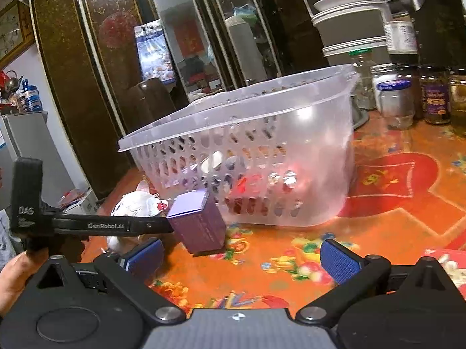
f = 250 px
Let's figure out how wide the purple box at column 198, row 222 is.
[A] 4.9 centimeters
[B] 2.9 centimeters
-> A
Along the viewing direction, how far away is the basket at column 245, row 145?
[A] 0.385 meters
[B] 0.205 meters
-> B
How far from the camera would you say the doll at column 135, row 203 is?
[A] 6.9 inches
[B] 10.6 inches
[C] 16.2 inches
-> B
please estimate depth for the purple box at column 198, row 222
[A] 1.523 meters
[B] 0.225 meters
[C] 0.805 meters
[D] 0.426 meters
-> B
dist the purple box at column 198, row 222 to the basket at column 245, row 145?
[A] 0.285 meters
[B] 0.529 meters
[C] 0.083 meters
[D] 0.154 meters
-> C
